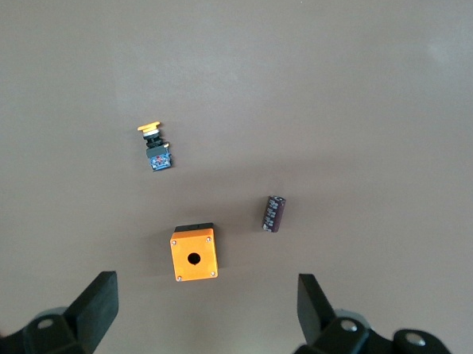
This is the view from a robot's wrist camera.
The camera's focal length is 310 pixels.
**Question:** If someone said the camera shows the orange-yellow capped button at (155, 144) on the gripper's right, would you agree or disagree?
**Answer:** disagree

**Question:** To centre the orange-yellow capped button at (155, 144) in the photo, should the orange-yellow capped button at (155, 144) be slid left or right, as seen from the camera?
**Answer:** right

